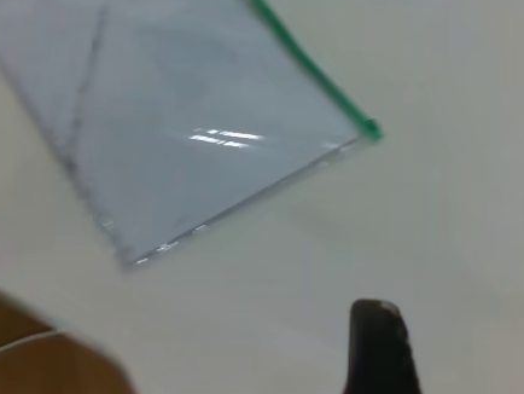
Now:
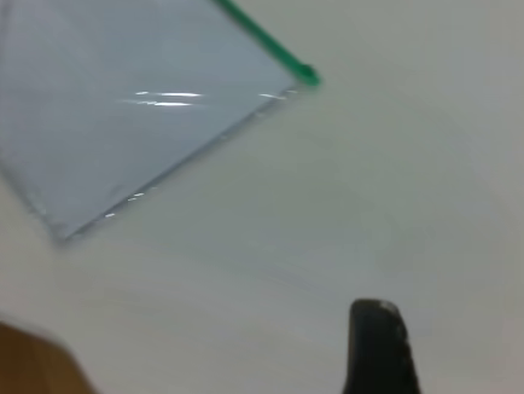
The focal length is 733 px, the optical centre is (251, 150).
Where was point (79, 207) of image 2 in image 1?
[146, 233]
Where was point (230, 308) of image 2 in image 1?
[278, 345]
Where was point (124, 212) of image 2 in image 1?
[188, 242]
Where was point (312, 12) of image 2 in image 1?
[380, 69]
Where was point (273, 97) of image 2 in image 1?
[336, 147]
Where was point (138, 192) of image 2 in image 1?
[203, 224]
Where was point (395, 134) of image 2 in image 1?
[451, 194]
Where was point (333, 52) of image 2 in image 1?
[397, 109]
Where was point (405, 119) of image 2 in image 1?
[462, 180]
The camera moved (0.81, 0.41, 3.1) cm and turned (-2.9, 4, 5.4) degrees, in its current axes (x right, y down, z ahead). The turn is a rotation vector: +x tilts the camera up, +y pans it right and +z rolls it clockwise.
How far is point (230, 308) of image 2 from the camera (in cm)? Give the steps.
Same point in image 1: (278, 345)
Lens distortion: small
Without the rotation = (278, 345) rotated by (2.9, -4, -5.4) degrees = (243, 305)
Parallax in x = 243 - 230 = 13 px
Pixels from centre = 243 - 251 = -8 px
Depth = (focal length * move right - pixels from centre * move ahead) / parallax = (733 * 0.81 - (-8) * 3.1) / 13 = (593.73 - (-24.8)) / 13 = 618.53 / 13 = 47.6 cm
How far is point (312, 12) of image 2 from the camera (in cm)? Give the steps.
Same point in image 1: (380, 69)
Lens distortion: small
Without the rotation = (380, 69) rotated by (2.9, -4, -5.4) degrees = (319, 23)
Parallax in y = 23 - 12 = 11 px
Pixels from centre = 23 - 150 = -127 px
Depth = (focal length * move down - pixels from centre * move ahead) / parallax = (733 * 0.41 - (-127) * 3.1) / 11 = (300.53 - (-393.7)) / 11 = 694.23 / 11 = 63.1 cm
